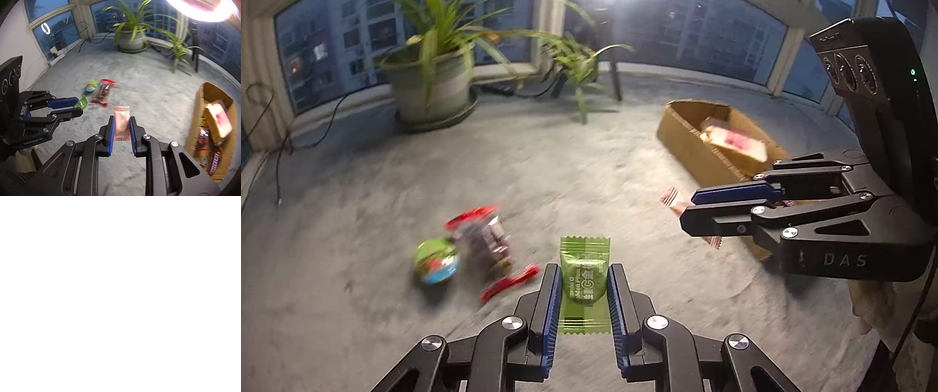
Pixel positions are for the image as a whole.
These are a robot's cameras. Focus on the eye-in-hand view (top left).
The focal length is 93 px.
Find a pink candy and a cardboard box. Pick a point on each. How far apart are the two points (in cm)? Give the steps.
Pink candy: at (121, 120), depth ~ 12.6 cm
Cardboard box: at (197, 108), depth ~ 17.5 cm
Offset across the image ~ 19.4 cm
Depth offset = 17.5 - 12.6 = 4.9 cm
Total distance = sqrt(offset across the image**2 + depth offset**2) = sqrt(19.4**2 + 4.9**2) = 20.0 cm
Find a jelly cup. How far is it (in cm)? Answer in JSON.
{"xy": [91, 86], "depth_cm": 29.3}
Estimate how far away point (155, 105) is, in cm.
24.1
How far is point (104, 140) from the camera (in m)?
0.077
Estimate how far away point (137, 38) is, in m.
0.346
